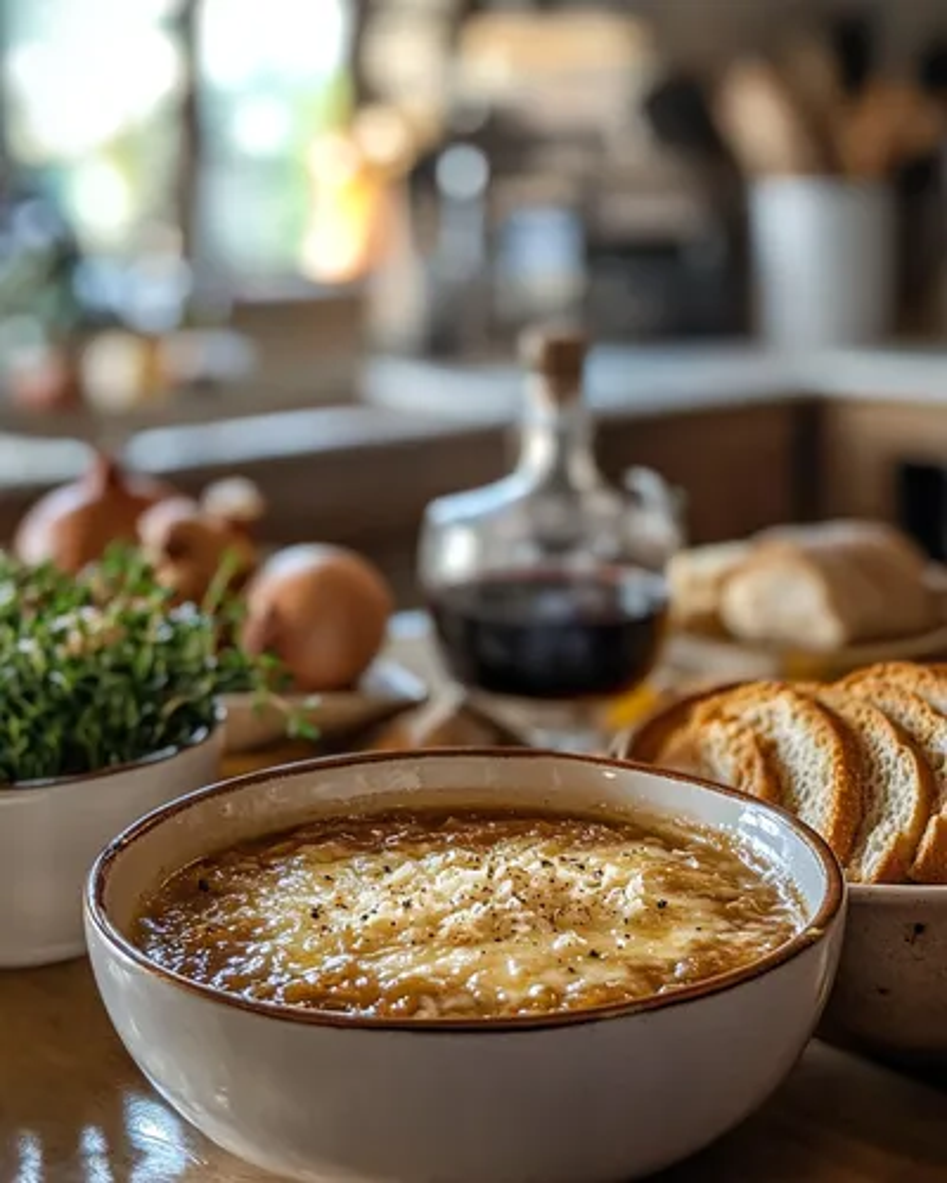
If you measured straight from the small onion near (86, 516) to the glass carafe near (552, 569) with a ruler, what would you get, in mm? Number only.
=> 238
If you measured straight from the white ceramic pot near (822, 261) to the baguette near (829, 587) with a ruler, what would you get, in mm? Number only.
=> 1712
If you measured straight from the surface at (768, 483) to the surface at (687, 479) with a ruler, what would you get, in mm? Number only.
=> 123
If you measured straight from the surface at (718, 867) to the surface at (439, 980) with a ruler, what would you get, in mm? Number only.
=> 126
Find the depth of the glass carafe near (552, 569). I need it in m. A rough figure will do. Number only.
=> 1.39
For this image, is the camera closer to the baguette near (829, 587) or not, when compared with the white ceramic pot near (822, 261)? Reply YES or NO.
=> YES
